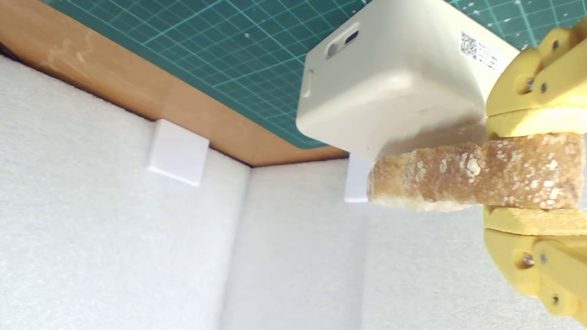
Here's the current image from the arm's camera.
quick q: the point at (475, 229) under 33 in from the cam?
Yes
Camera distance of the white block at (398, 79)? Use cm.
About 21 cm
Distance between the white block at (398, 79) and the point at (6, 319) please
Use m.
About 0.40 m
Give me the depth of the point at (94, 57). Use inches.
About 14 in
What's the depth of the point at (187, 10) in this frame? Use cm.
About 27 cm
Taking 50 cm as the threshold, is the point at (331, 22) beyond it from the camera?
No
